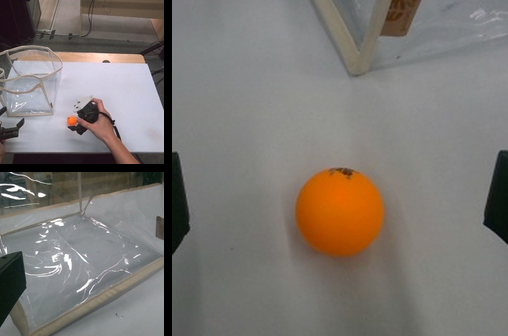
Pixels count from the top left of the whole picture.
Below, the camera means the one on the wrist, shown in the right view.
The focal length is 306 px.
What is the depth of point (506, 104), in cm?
18.6
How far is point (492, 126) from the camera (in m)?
0.18
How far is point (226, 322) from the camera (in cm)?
14.2
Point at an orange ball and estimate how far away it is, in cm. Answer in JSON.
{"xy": [340, 212], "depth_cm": 12.7}
